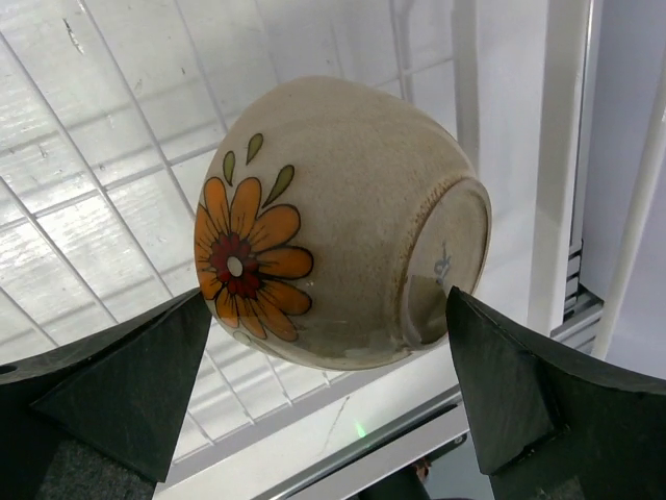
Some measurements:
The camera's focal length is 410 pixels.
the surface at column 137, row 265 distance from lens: 22.2 centimetres
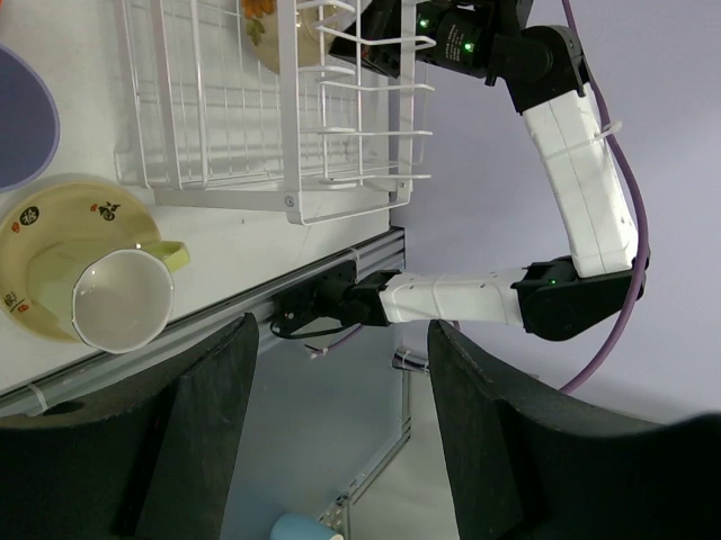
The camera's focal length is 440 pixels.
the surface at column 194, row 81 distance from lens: 48.7 centimetres
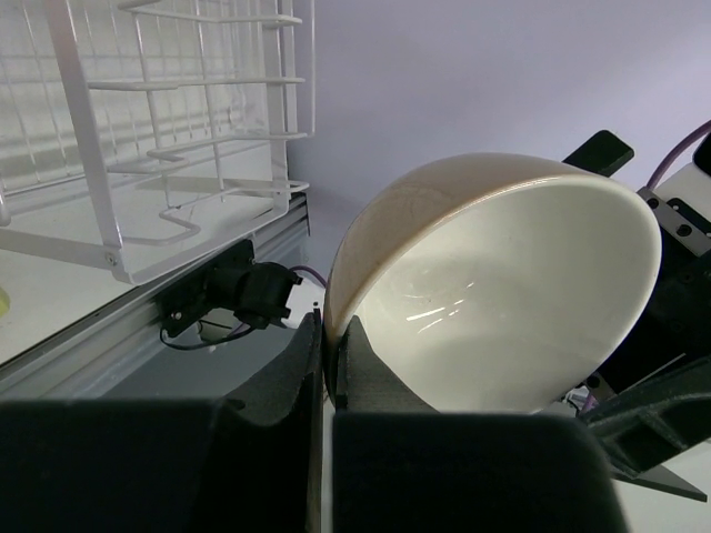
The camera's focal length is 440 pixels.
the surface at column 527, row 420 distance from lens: 3.3 centimetres
